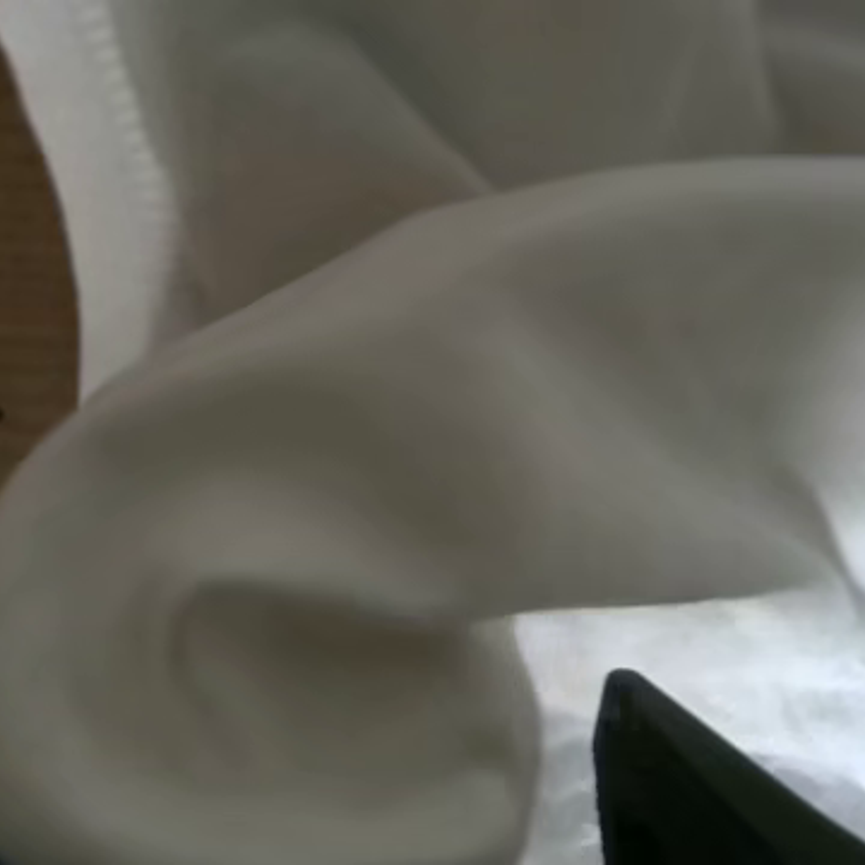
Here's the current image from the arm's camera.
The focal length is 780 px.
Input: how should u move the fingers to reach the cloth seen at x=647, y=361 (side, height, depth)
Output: right 0.046 meters; up 0.029 meters; forward 0.044 meters
